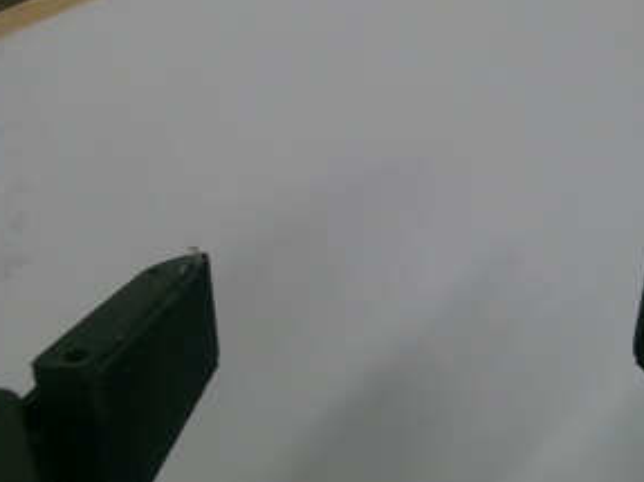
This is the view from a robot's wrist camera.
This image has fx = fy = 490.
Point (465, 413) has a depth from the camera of 0.14 meters.
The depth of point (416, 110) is 0.22 meters.
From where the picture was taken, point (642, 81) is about 0.21 meters away.
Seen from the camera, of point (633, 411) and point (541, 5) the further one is point (541, 5).
